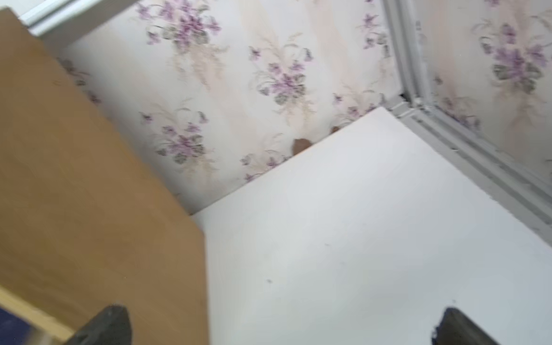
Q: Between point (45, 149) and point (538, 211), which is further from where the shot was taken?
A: point (538, 211)
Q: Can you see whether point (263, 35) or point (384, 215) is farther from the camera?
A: point (263, 35)
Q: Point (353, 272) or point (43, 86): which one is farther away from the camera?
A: point (353, 272)
